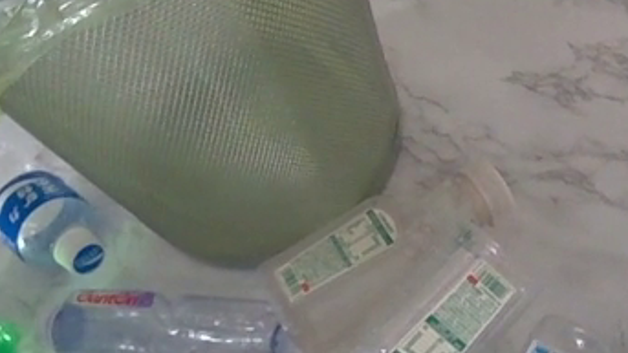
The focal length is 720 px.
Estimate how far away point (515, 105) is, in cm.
52.9
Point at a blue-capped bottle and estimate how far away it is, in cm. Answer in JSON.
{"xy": [41, 218], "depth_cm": 52.2}
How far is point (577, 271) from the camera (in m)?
0.45
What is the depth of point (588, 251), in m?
0.45
